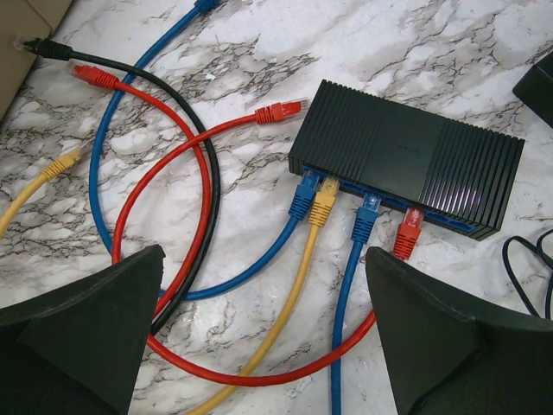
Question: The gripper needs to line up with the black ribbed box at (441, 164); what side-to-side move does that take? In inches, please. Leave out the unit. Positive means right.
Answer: +4.4

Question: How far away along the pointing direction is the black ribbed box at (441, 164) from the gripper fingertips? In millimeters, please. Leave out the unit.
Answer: 81

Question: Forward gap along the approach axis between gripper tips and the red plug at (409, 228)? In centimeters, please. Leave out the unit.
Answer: 5.0

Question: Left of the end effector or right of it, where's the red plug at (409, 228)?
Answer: right

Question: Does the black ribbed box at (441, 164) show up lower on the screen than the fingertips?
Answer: no

